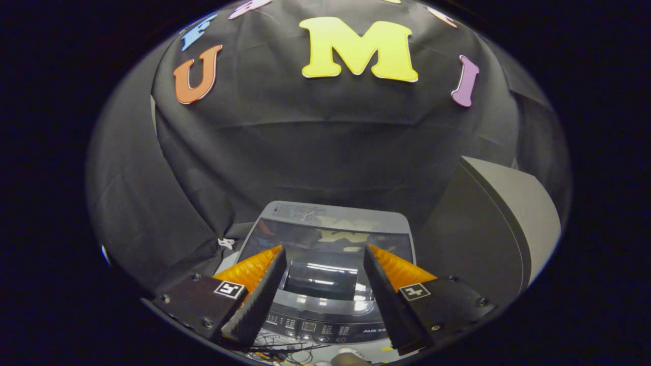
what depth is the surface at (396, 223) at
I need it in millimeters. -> Its depth is about 326 mm.
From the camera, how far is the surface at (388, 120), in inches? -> Around 19 in.
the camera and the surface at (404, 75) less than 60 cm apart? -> yep
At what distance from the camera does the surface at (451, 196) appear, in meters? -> About 0.24 m from the camera.
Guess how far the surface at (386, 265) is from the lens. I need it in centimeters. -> 12 cm.
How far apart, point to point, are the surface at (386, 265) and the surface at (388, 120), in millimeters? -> Estimated: 509 mm.
